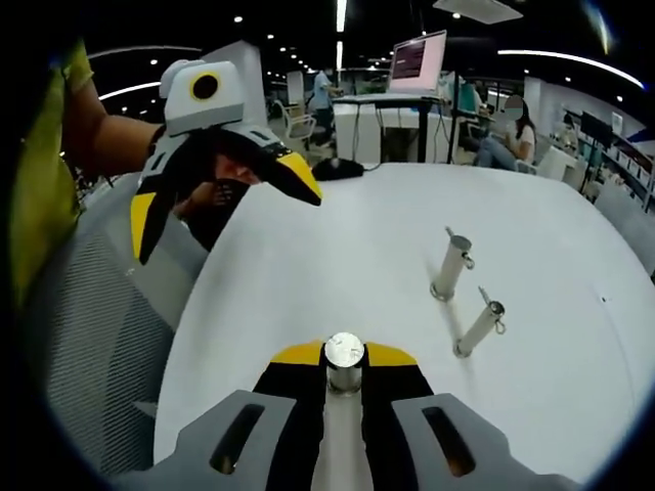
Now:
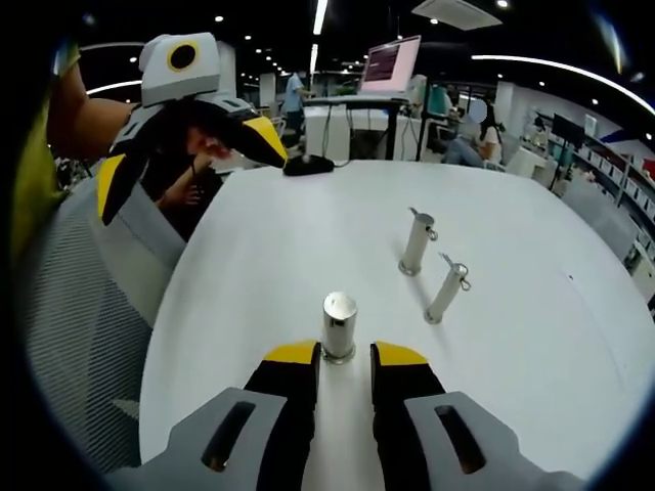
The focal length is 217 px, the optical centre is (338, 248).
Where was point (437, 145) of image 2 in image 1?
[469, 143]
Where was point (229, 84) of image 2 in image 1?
[256, 84]
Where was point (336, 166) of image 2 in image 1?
[366, 170]
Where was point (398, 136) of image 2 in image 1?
[430, 135]
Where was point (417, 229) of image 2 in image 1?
[452, 254]
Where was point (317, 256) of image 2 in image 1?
[345, 275]
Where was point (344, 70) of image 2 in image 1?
[371, 66]
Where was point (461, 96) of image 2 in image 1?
[489, 92]
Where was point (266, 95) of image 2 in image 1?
[294, 93]
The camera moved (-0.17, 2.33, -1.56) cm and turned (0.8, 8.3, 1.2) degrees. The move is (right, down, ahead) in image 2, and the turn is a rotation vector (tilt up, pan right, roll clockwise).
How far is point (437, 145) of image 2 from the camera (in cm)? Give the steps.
Match in image 1: (469, 143)
Lens distortion: too large to triangulate
Depth: about 254.8 cm
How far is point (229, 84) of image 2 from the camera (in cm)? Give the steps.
Match in image 1: (256, 84)
Lens distortion: too large to triangulate
Depth: about 297.8 cm
